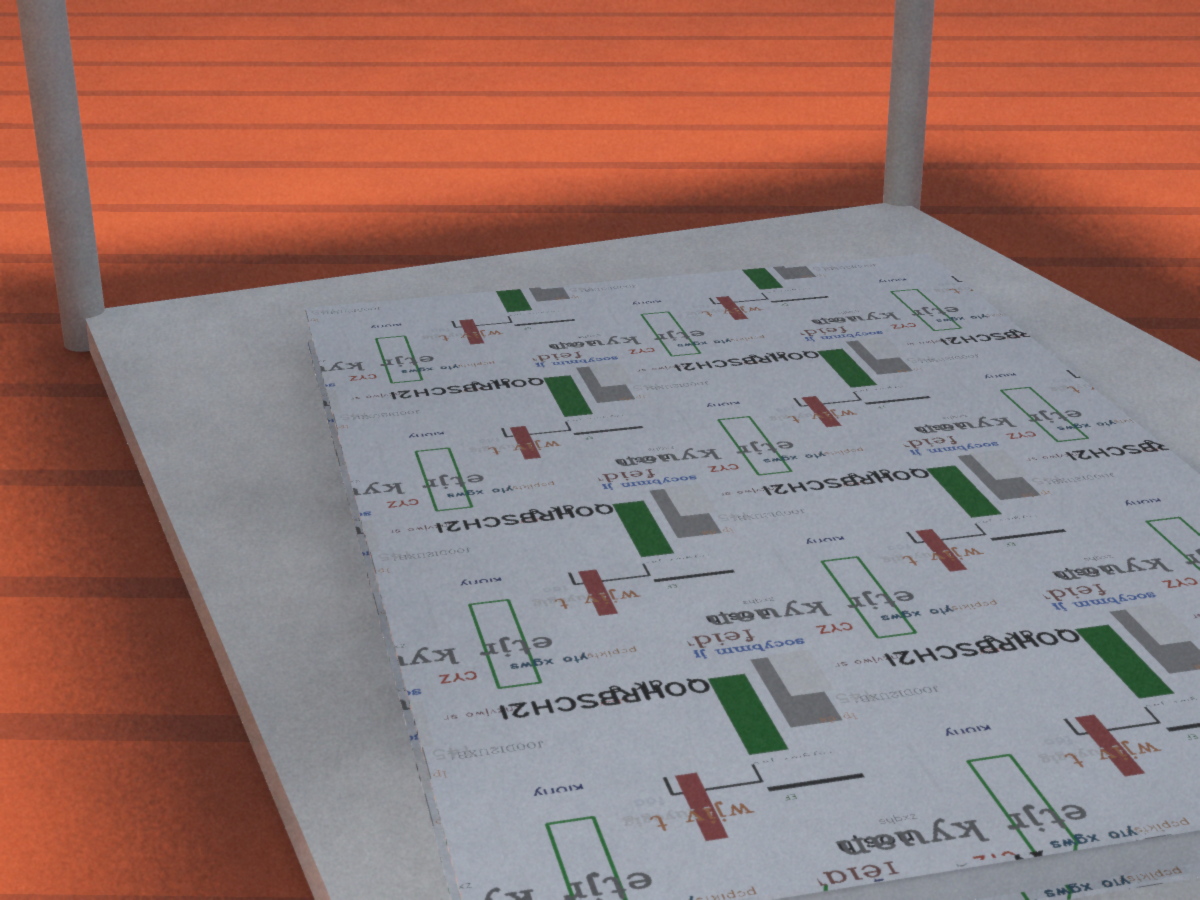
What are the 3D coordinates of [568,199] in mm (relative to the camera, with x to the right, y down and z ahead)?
(-10, -82, 602)

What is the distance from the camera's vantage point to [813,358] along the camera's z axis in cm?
42.5

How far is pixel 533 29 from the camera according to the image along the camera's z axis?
2.741 ft

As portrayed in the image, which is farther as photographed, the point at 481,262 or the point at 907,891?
the point at 481,262

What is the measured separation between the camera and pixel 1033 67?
76.4 cm

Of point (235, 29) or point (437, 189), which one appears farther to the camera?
point (235, 29)

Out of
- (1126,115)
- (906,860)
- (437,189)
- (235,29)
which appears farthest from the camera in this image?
(235,29)

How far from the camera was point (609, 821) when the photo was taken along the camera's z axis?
266 millimetres

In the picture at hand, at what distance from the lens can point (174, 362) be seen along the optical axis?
1.477 feet

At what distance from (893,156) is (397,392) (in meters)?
0.213

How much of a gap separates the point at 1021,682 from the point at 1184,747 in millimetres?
28

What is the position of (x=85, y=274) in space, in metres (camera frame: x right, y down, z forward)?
(-0.132, -0.045, 0.473)

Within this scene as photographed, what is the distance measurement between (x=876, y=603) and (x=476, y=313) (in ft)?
0.537

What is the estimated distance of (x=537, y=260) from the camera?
517mm

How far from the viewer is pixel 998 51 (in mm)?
791

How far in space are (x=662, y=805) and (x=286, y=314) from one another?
0.246 meters

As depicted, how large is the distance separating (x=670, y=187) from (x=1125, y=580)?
314 millimetres

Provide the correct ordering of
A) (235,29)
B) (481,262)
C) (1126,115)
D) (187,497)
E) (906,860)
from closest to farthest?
(906,860) < (187,497) < (481,262) < (1126,115) < (235,29)

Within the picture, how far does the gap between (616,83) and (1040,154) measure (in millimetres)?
182

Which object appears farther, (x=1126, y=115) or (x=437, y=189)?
(x=1126, y=115)

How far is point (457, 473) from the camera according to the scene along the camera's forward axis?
37.1cm

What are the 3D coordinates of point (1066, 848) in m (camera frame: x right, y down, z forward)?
(0.066, 0.056, 0.260)

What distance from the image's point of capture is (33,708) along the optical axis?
0.329m
